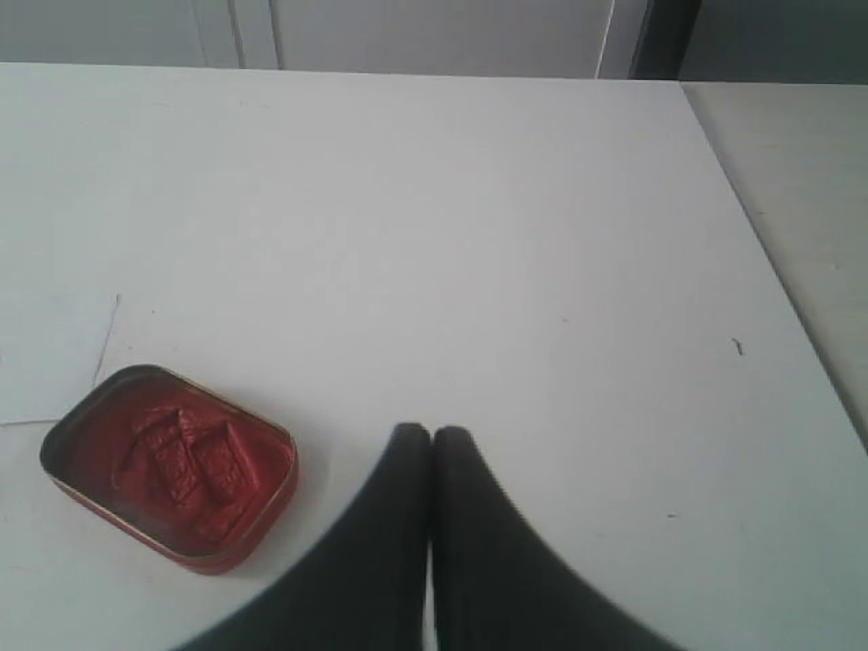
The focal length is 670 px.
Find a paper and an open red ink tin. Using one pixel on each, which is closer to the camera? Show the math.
Paper: pixel (48, 356), depth ≈ 44.0 cm
Open red ink tin: pixel (171, 463), depth ≈ 37.4 cm
Comparison: 37.4 < 44.0
Answer: open red ink tin
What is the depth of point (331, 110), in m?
0.65
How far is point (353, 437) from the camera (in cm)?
39.9
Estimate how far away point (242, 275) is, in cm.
49.2
